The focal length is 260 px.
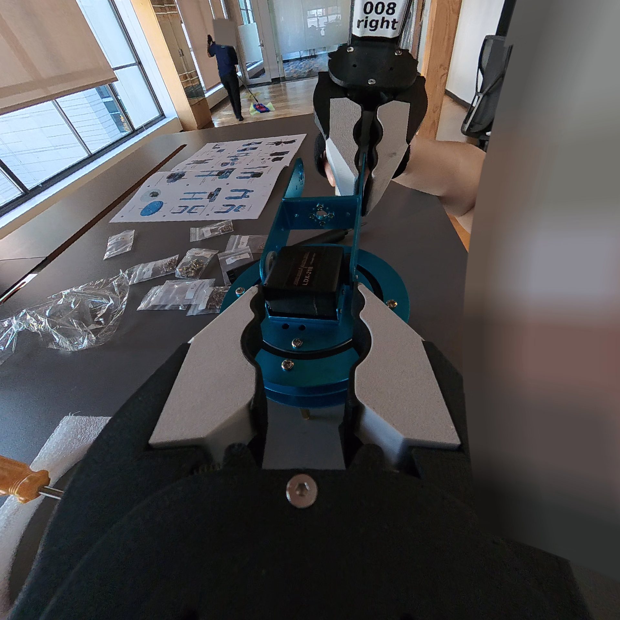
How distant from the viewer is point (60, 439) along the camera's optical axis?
0.191m

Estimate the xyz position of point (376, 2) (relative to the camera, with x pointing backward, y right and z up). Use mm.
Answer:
(-193, 49, 228)

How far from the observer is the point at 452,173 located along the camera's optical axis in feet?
1.144

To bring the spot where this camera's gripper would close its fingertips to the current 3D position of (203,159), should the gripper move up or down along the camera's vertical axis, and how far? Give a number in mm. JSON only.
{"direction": "up", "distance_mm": 352}

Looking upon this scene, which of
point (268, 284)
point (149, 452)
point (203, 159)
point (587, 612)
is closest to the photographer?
point (587, 612)

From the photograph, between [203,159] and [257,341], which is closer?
[257,341]

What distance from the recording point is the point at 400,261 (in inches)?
11.65

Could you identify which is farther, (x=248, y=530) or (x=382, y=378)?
(x=382, y=378)

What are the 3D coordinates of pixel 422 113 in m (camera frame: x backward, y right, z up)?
(-0.205, 0.089, 0.155)

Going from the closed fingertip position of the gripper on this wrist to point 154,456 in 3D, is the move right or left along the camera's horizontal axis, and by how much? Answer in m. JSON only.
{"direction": "left", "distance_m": 0.035}

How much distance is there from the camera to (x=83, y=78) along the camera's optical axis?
11.573 feet

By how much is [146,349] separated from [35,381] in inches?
4.10

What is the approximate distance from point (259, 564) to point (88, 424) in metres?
0.227

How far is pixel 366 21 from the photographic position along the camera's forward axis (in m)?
0.205

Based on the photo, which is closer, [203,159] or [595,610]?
[595,610]

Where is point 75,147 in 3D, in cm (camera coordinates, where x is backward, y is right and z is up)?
(-362.9, -327.3, 226.8)

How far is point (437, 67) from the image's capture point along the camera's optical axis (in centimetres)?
205.5

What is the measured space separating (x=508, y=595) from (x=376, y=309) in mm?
83

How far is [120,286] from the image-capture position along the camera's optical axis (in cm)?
32.3

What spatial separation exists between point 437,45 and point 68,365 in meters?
2.931

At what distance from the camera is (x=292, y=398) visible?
14.0 centimetres

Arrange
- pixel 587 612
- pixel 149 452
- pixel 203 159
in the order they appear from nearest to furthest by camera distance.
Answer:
pixel 587 612 → pixel 149 452 → pixel 203 159

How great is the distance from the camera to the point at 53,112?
10.994 ft

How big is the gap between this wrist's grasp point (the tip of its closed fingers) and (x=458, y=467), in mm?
112

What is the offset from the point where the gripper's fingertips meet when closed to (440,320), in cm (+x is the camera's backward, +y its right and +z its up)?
(-8.2, 11.9, -2.4)

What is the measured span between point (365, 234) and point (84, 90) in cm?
568.6

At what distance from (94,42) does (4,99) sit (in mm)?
1870
